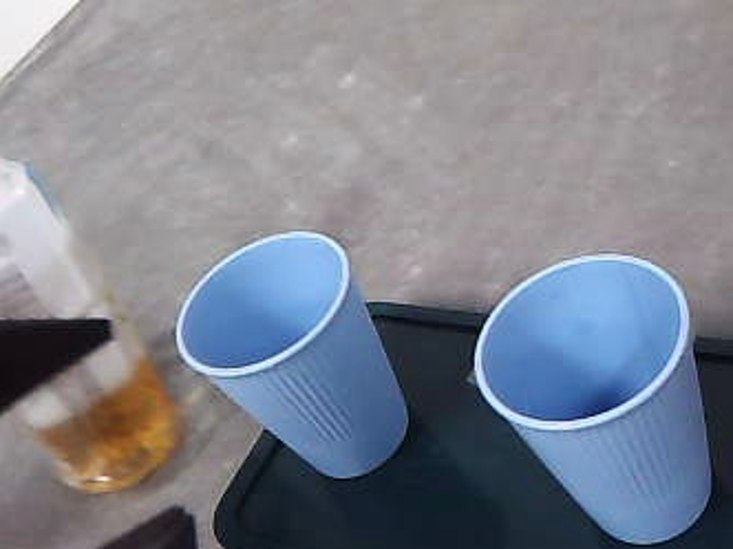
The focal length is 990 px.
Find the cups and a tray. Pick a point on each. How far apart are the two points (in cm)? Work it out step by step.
Cups: pixel (296, 349), depth ≈ 41.4 cm
Tray: pixel (451, 523), depth ≈ 45.7 cm
Gap in the image plane ≈ 10.3 cm
Depth gap = 45.7 - 41.4 = 4.3 cm
Distance = √(gap in the image plane² + depth gap²) = √(10.3² + 4.3²) = 11.2 cm
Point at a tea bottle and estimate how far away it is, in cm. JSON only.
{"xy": [115, 428], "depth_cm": 51.1}
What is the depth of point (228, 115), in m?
0.773
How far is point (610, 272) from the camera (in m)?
0.394
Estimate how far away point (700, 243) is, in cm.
52.7
